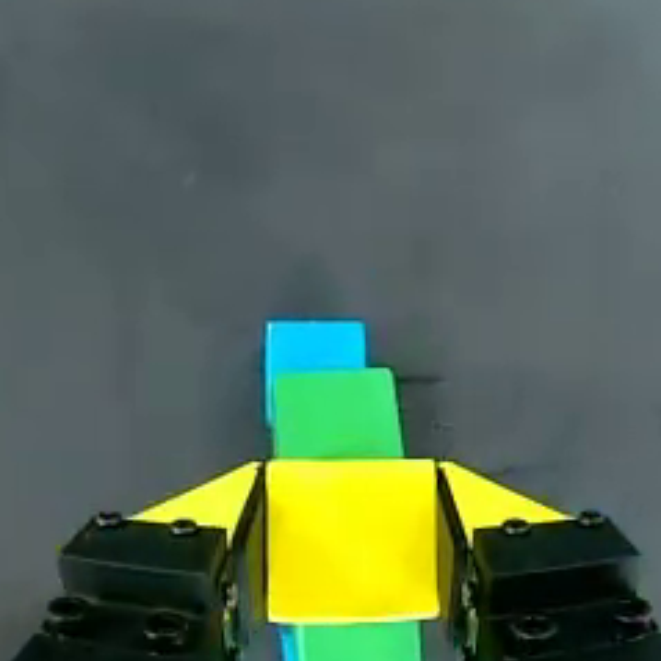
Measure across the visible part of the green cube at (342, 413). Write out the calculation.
Real span ≈ 2.9 cm
Opposite edges: (275, 413), (396, 413)
Apparent span = 396 − 275 = 121 px
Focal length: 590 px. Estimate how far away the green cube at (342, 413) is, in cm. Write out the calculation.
Depth = focal length × real span ÷ apparent span = 590 × 2.9 ÷ 121 = 14.1 cm
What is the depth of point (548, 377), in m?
0.207
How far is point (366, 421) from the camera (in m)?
0.135
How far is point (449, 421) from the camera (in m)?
0.195
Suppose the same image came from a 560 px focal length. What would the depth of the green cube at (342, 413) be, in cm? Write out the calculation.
Depth = focal length × real span ÷ apparent span = 560 × 2.9 ÷ 121 = 13.4 cm
